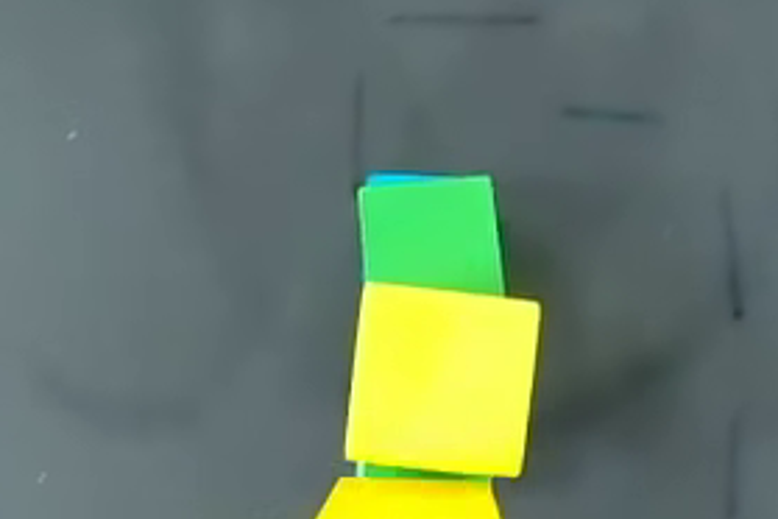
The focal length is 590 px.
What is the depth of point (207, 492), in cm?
18.4
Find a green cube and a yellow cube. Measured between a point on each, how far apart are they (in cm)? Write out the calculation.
Green cube: at (425, 227), depth ~ 12.7 cm
Yellow cube: at (444, 358), depth ~ 9.7 cm
Offset across the image ~ 2.8 cm
Depth offset = 12.7 - 9.7 = 3.0 cm
Straight-line distance = sqrt(offset across the image**2 + depth offset**2) = sqrt(2.8**2 + 3.0**2) = 4.1 cm
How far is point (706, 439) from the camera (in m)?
0.186
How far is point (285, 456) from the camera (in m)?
0.184
